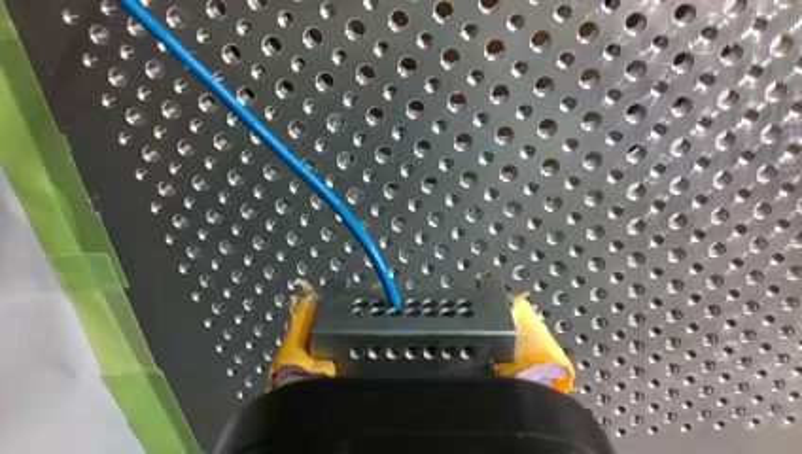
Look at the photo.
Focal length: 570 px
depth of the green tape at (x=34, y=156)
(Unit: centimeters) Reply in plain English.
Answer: In camera coordinates, the green tape at (x=34, y=156) has a depth of 30 centimeters.
